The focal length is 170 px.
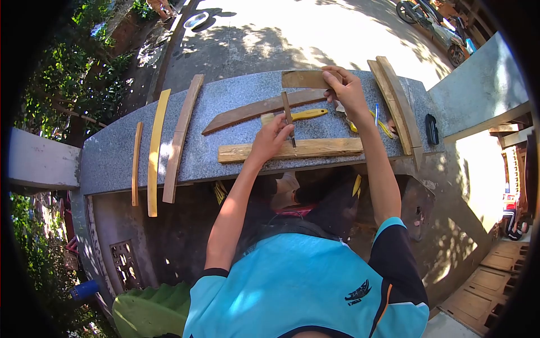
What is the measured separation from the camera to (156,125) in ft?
1.536

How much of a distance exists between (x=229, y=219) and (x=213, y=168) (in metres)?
0.178

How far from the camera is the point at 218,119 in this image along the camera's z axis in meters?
0.444

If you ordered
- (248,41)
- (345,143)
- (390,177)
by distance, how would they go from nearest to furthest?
(390,177)
(345,143)
(248,41)

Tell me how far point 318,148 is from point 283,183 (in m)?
0.431

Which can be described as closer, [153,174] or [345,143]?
[345,143]

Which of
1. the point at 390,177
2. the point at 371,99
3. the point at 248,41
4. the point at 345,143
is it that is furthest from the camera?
the point at 248,41

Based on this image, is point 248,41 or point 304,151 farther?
point 248,41

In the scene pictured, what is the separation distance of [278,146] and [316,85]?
0.158 meters

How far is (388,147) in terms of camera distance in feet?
1.396

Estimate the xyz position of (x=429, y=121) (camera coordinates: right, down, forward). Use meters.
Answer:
(0.596, -0.203, 0.431)

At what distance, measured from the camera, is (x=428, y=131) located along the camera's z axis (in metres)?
0.428

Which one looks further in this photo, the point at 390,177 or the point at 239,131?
the point at 239,131

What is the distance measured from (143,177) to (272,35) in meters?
1.983

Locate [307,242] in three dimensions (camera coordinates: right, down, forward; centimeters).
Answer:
(7.6, 15.2, 36.3)

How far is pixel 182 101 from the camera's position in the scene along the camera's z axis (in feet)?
1.559

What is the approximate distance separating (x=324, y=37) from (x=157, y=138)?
2130mm

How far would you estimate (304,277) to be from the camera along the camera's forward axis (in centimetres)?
26.1

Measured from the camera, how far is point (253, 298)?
207 millimetres

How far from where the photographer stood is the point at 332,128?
1.440 feet

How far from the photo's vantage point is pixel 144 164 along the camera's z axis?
461 millimetres

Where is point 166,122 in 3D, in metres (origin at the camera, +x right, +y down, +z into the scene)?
(-0.352, -0.171, 0.470)

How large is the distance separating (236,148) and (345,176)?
46.3cm
